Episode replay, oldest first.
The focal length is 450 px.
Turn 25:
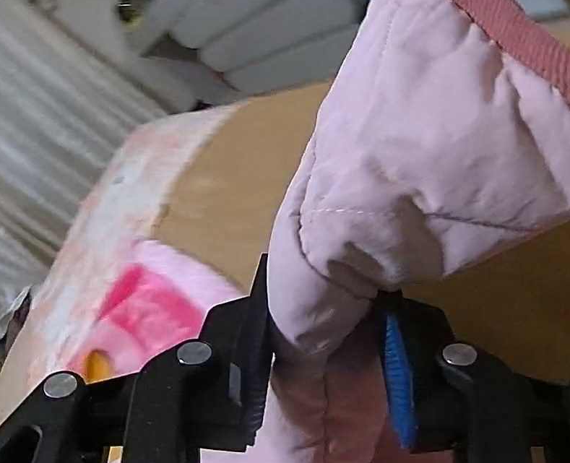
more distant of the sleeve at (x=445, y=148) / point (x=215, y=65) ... point (x=215, y=65)
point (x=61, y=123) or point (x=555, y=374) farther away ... point (x=61, y=123)
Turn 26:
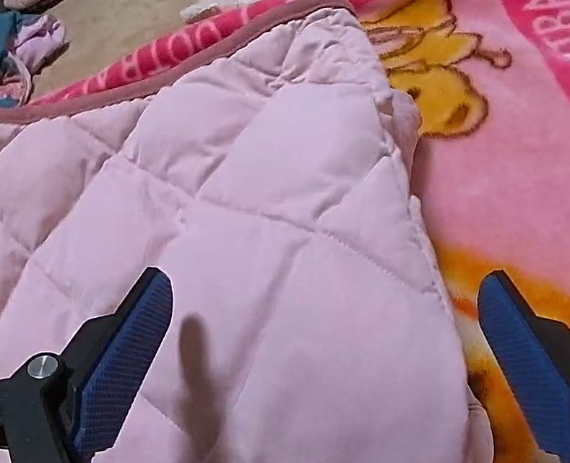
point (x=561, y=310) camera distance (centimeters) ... 18.4
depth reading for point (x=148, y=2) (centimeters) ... 90.7
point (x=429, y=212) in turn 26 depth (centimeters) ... 25.5
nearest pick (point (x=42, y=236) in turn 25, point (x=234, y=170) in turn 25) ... point (x=234, y=170) in turn 25
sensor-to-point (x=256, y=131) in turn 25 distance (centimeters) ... 56.0
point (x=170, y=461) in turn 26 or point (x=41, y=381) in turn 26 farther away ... point (x=170, y=461) in turn 26
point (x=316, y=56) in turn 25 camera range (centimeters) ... 154.6
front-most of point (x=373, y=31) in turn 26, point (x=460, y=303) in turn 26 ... point (x=460, y=303) in turn 26
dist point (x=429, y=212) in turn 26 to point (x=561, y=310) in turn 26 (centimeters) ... 10.0
